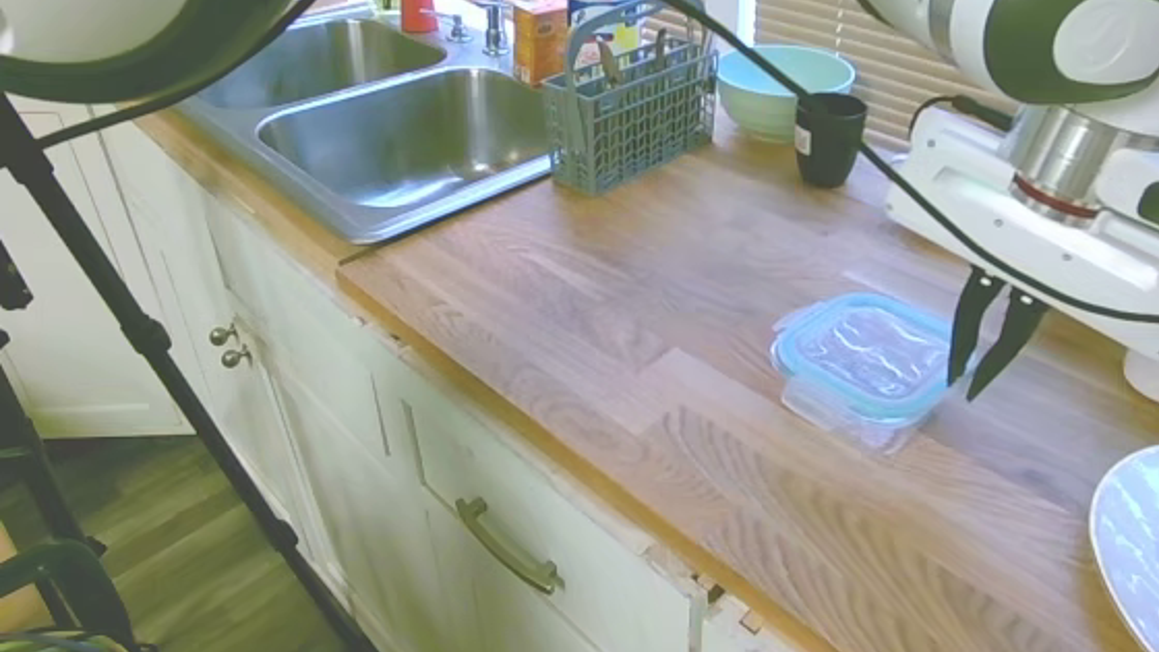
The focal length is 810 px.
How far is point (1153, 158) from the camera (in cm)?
43.8
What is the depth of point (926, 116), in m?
0.546
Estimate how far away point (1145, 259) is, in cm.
46.5
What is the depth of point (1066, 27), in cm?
37.0
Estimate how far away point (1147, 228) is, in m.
0.449
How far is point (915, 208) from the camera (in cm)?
55.0
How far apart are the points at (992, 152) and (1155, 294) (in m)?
0.121
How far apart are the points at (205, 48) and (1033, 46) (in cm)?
33.3
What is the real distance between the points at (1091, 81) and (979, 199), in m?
0.145
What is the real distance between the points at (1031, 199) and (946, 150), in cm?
6.3
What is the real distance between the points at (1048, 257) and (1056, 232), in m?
0.016
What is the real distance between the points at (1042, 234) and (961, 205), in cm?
5.2
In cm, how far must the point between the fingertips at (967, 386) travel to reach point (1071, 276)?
12.3
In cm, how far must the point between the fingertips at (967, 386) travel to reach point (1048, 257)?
12.4
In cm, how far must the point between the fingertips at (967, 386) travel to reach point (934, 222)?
12.5
